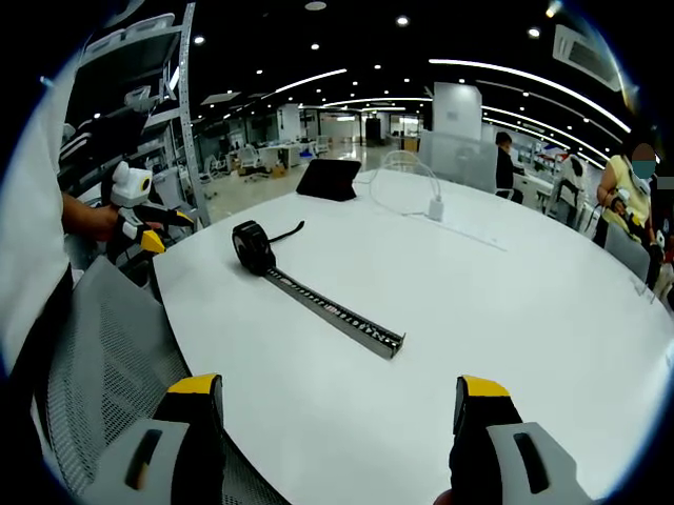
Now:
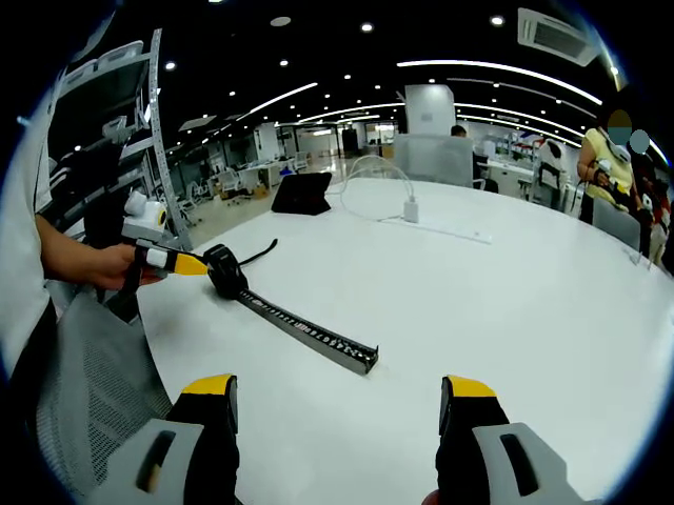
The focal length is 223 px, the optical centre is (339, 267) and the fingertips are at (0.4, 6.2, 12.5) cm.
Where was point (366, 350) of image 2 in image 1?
[393, 336]
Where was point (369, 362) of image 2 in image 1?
[395, 347]
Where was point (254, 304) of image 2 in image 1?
[282, 283]
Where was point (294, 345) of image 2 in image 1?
[321, 325]
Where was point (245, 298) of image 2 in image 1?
[273, 276]
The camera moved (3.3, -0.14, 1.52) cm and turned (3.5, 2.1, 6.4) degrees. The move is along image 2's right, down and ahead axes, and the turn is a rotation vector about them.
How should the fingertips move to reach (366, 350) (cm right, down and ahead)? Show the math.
In image 1: (393, 336)
Lens distortion: small
Corrected for the turn = (393, 336) rotated by (-3.5, -2.1, -6.4) degrees = (394, 344)
Disparity in x = 394 - 366 = 28 px
Pixels from centre = 394 - 339 = 55 px
Depth = (focal length * move right - pixels from centre * move ahead) / disparity = (223 * 3.3 - 55 * 1.52) / 28 = (735.9 - 83.6) / 28 = 652.3 / 28 = 23.3 cm
Right of the camera: about 2.9 cm
Down from the camera: about 9.1 cm
From the fingertips = (right, down, depth) - fingertips = (2.9, 9.1, 23.3) - (0.4, 6.2, 12.5) = (2.5, 2.9, 10.8) cm
Between the fingers? no
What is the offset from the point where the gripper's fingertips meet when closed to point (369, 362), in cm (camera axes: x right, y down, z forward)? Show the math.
In image 1: (395, 347)
Lens distortion: too large to triangulate
Depth by eye: about 21.1 cm
Right of the camera: about 3.0 cm
Down from the camera: about 9.6 cm
From the fingertips = (right, down, depth) - fingertips = (3.0, 9.6, 21.1) - (0.4, 6.2, 12.5) = (2.6, 3.4, 8.6) cm
Between the fingers? no
